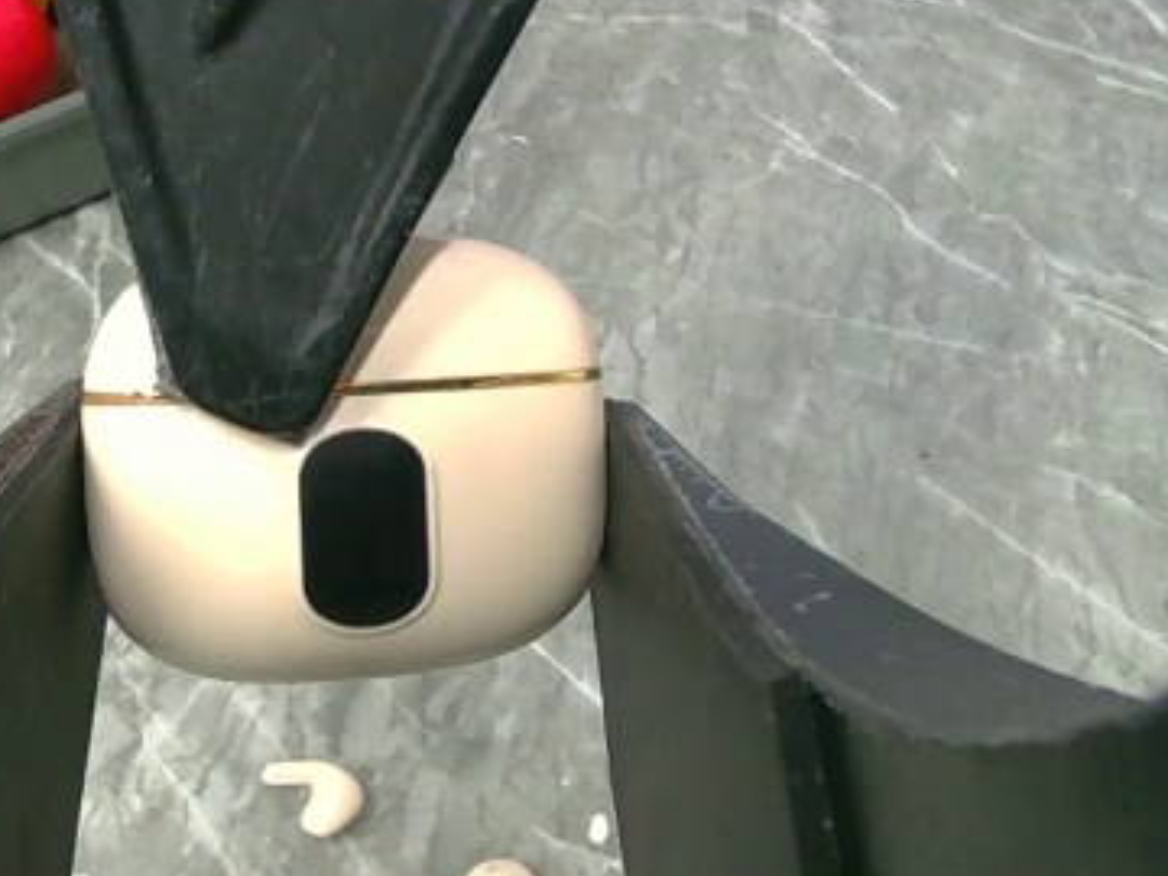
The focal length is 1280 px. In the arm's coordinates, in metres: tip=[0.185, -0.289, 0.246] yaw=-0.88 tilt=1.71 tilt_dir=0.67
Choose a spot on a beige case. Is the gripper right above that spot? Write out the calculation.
Beige case: at (475, 377)
Going straight down, the gripper lands at: (367, 425)
Error right in the picture ≈ 0.015 m
Error up in the picture ≈ -0.014 m, ignoring height (the point only appears above the landing spot because of the viewpoint)
Picture right, in the arm's axes = (cos(yaw), sin(yaw)) = (cos(-0.88), sin(-0.88)) = (0.637, -0.771)
Picture up, in the arm's axes = (-sin(yaw), cos(yaw)) = (0.771, 0.637)
Move = error right · picture right + error up · picture up = 0.015 · (0.637, -0.771) + (-0.014) · (0.771, 0.637) = (-0.001, -0.020) m
Goal = tip + move = (0.185, -0.289) + (-0.001, -0.020) = (0.184, -0.309) m
Length of the move = √((-0.001)² + (-0.020)²) = 0.02002 m
Lined up (within 0.02 m)? 0.02002 ≥ 0.02, so no
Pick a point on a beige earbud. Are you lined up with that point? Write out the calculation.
Beige earbud: at (322, 793)
Going straight down, the gripper lands at: (367, 425)
Error right in the picture ≈ -0.050 m
Error up in the picture ≈ 0.059 m, ignoring height (the point only appears below the landing spot because of the viewpoint)
Picture right, in the arm's axes = (cos(yaw), sin(yaw)) = (cos(-0.88), sin(-0.88)) = (0.637, -0.771)
Picture up, in the arm's axes = (-sin(yaw), cos(yaw)) = (0.771, 0.637)
Move = error right · picture right + error up · picture up = -0.050 · (0.637, -0.771) + 0.059 · (0.771, 0.637) = (0.014, 0.076) m
Goal = tip + move = (0.185, -0.289) + (0.014, 0.076) = (0.199, -0.213) m
Length of the move = √(0.014² + 0.076²) = 0.077 m
Lined up (within 0.02 m)? 0.077 ≥ 0.02, so no
